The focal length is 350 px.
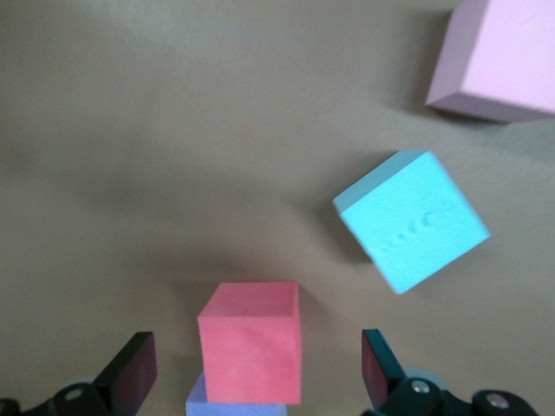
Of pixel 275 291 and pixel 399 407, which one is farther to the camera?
pixel 275 291

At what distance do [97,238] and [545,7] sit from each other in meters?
0.32

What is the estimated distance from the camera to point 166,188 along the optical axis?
263 mm

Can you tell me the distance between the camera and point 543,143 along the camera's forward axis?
23.2 centimetres

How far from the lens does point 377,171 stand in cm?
22.8

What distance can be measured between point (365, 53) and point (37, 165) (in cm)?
25.4

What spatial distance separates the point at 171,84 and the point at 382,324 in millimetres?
233

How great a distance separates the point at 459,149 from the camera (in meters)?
0.24

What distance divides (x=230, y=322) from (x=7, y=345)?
0.23 metres

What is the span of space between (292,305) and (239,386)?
57 millimetres

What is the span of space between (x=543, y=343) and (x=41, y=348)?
0.40 m

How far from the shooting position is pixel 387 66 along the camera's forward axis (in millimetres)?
235

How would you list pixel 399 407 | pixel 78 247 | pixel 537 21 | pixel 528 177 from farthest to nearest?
pixel 78 247 > pixel 528 177 > pixel 537 21 > pixel 399 407

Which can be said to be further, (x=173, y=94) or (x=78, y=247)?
(x=78, y=247)

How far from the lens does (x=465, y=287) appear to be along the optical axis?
0.823 ft

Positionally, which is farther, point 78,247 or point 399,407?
point 78,247

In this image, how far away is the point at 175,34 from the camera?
9.63 inches

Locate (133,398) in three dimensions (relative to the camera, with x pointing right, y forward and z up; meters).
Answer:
(-0.052, 0.128, -0.070)

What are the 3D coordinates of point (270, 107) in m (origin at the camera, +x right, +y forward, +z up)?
(-0.005, 0.247, 0.071)

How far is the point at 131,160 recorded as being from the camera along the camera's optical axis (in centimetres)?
26.1

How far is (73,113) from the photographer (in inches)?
10.17

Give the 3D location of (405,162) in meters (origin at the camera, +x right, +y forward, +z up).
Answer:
(0.072, 0.195, 0.025)

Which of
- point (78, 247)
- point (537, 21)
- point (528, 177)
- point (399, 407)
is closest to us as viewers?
point (399, 407)
